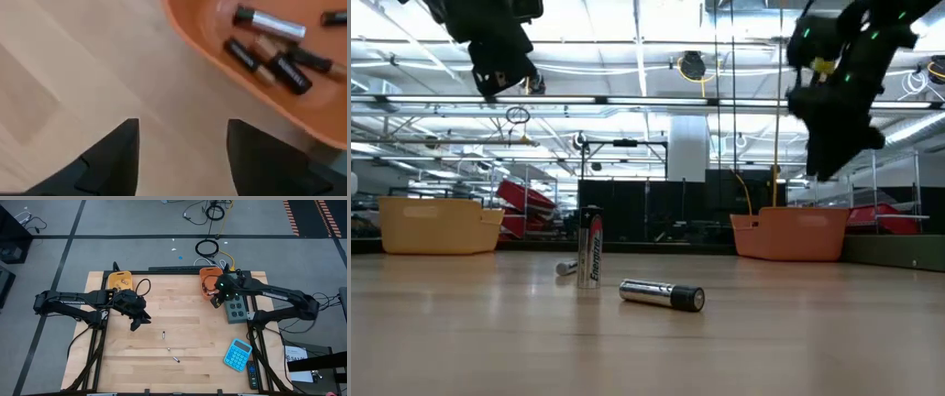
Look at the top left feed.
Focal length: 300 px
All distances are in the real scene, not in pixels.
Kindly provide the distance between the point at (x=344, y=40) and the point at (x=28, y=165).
26 cm

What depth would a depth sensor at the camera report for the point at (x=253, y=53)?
22 cm

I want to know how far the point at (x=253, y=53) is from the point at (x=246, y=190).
14 cm

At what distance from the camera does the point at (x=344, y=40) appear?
21 cm

